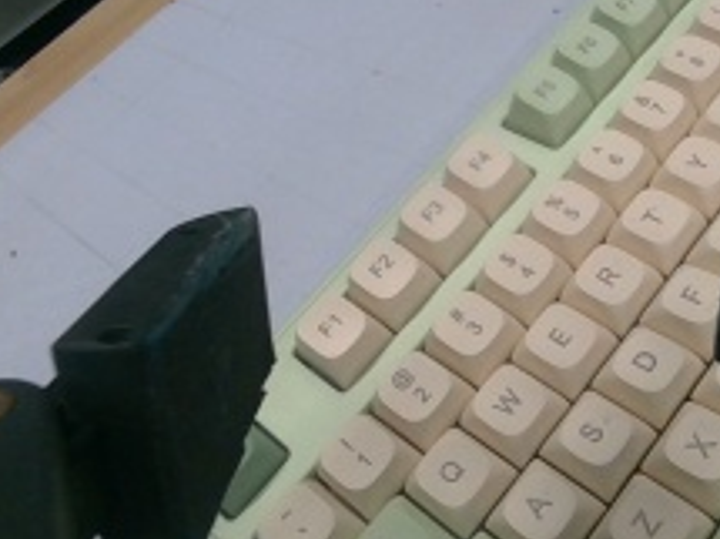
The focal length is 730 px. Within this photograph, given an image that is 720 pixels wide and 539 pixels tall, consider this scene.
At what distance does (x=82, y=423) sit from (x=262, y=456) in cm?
9.2

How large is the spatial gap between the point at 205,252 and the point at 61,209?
0.241 m

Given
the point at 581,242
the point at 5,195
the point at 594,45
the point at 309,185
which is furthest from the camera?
the point at 5,195

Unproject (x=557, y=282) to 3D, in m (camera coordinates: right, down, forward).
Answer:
(0.046, 0.003, 0.165)

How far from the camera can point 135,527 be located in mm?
82

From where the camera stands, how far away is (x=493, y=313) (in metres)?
0.162

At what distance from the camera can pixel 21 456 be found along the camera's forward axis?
7.0 cm

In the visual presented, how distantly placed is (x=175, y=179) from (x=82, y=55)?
0.545ft

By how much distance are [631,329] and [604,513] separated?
0.042 metres

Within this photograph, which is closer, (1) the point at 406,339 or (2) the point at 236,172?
(1) the point at 406,339

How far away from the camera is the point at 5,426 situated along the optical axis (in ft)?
0.245

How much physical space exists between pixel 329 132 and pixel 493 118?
9.0 cm

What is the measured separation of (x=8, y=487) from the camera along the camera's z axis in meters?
0.067

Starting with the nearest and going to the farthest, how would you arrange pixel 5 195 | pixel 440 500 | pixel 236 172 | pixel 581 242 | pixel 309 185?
pixel 440 500
pixel 581 242
pixel 309 185
pixel 236 172
pixel 5 195

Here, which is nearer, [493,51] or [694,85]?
[694,85]

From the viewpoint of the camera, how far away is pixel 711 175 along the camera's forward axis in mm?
164

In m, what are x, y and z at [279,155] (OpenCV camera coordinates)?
(-0.029, -0.042, 0.283)

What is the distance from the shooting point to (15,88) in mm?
434

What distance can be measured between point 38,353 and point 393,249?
0.153m

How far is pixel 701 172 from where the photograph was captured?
0.165 m

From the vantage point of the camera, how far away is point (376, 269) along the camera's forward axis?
17.8cm

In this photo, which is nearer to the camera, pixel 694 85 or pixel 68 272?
pixel 694 85

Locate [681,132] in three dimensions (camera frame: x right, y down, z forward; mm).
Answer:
(82, -35, 177)
